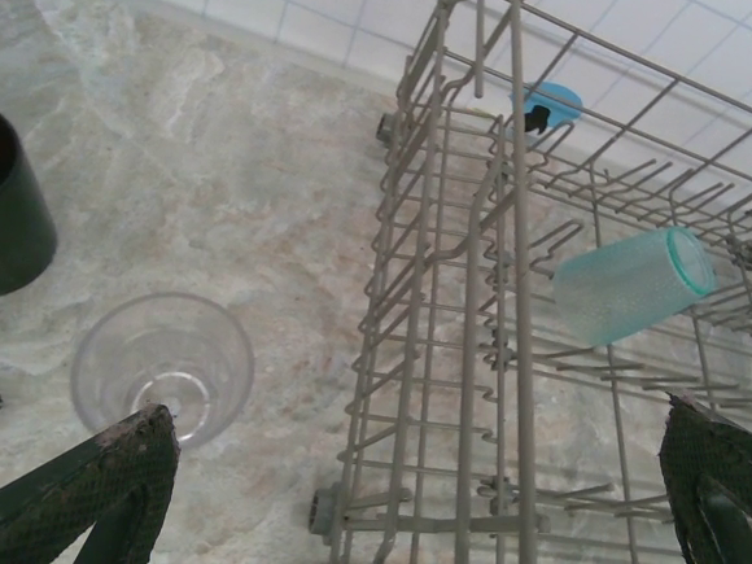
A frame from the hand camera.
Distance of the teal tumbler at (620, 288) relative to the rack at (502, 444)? Looks like 14.5 centimetres.
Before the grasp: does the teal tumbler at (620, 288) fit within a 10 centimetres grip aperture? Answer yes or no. Yes.
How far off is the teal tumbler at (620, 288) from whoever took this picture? It's about 37.2 centimetres away.
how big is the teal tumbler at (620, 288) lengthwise Best guess, 11.8 centimetres.
